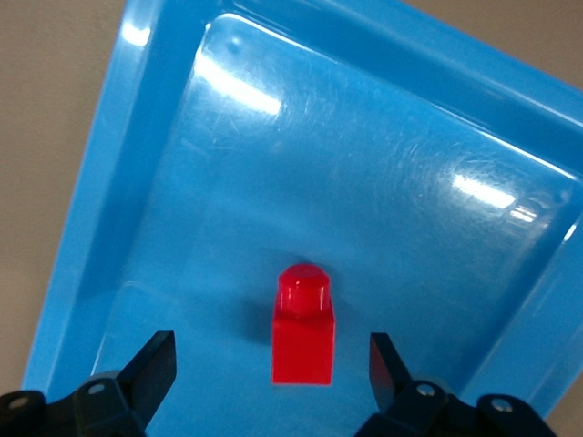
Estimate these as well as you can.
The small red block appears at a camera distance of 0.168 meters.
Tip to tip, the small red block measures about 0.061 meters.
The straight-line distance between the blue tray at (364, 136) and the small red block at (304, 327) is 0.098 meters.
